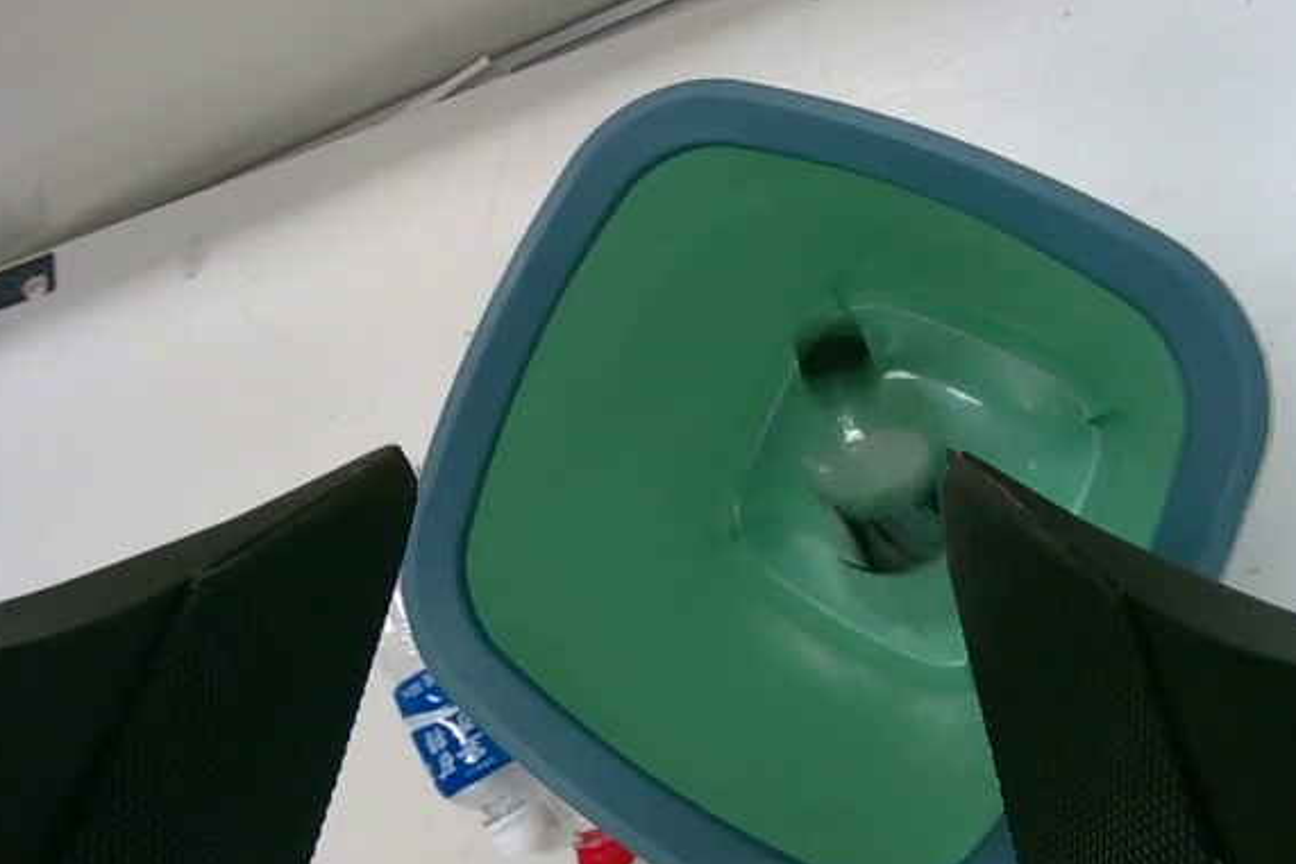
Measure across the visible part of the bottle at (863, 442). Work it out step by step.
Physical size ≈ 13.5 cm
Edge pixels: (813, 331), (919, 564)
Apparent size = √((919 − 813)² + (564 − 331)²) = 256 px
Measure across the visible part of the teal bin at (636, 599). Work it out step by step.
Physical size ≈ 20.7 cm
Edge pixels: (646, 856), (996, 156)
Apparent size = √((996 − 646)² + (856 − 156)²) = 783 px
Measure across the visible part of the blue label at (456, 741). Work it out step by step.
Physical size ≈ 3.8 cm
Edge pixels: (444, 719), (477, 778)
Apparent size = √((477 − 444)² + (778 − 719)²) = 68 px
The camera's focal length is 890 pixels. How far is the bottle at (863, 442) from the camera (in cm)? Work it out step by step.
Distance = focal length × physical size ÷ apparent size = 890 × 13.5 ÷ 256 = 46.9 cm
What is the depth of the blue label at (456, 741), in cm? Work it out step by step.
Distance = focal length × physical size ÷ apparent size = 890 × 3.8 ÷ 68 = 49.7 cm
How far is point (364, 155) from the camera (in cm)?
63.2
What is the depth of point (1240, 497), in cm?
20.1
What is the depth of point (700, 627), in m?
0.38
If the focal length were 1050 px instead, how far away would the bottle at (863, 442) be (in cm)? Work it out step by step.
Distance = focal length × physical size ÷ apparent size = 1050 × 13.5 ÷ 256 = 55.4 cm
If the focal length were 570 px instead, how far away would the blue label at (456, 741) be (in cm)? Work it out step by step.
Distance = focal length × physical size ÷ apparent size = 570 × 3.8 ÷ 68 = 31.9 cm
